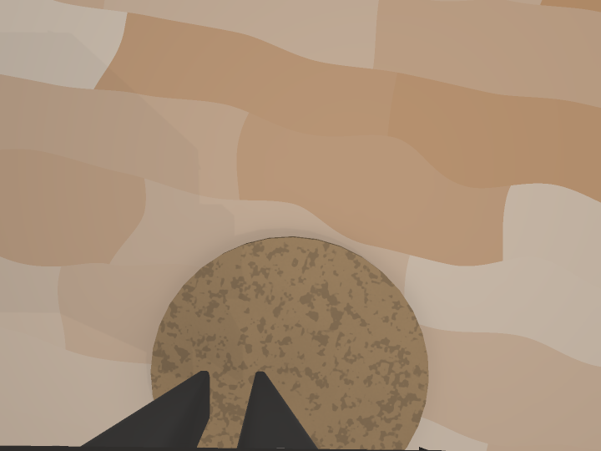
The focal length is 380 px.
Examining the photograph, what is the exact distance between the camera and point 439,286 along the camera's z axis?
0.124 meters

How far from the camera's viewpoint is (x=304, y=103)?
0.122 meters

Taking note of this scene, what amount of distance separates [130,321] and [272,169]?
6.9 cm

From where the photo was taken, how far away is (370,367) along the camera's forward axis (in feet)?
0.400

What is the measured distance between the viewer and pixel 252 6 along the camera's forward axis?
0.394 feet

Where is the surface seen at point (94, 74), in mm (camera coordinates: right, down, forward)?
(-66, -48, 121)

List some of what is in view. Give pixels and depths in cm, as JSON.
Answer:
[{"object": "coaster", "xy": [301, 341], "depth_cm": 12.2}]

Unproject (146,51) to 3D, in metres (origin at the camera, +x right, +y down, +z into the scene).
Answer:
(-0.049, -0.055, 0.121)

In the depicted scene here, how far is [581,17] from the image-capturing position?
0.392 feet

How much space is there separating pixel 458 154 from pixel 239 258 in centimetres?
7.7

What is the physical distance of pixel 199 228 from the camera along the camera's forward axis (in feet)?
0.407

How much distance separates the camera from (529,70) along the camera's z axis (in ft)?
0.395

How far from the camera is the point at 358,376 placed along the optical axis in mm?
122

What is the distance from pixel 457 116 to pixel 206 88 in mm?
80

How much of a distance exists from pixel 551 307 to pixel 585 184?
4.1cm
